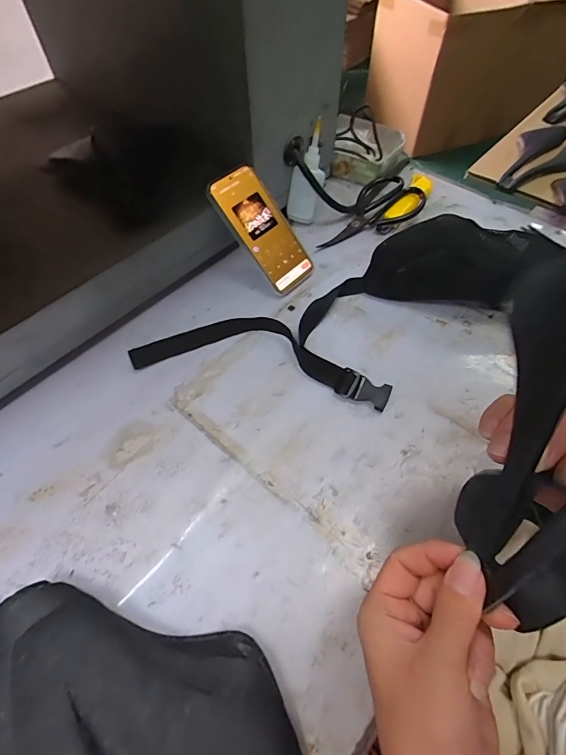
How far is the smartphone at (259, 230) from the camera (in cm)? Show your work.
Edges: (225, 176), (298, 285)
Physical span across the view ≈ 17.5 cm
Apparent span = √((298 − 225)² + (285 − 176)²) = 131 px
Focal length ≈ 400 px
Distance from the camera = focal length × physical span / apparent span = 400 × 17.5 / 131 = 53.4 cm
